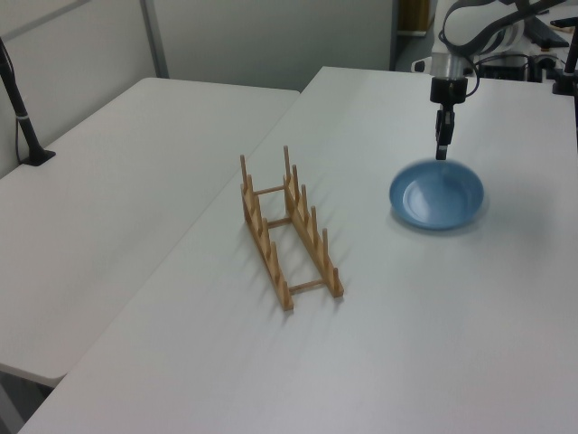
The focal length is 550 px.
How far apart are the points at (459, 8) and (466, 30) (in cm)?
4.5
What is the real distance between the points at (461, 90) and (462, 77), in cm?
3.0
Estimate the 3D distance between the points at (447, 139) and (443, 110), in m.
0.064
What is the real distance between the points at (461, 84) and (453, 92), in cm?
2.2
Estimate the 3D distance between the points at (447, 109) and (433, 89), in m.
0.052
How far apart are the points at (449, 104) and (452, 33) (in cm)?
18.7
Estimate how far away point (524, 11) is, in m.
0.935
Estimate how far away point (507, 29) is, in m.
1.030
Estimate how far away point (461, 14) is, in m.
0.998
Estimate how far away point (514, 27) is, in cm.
104.6
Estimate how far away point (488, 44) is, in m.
1.018
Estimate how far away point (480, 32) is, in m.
0.987
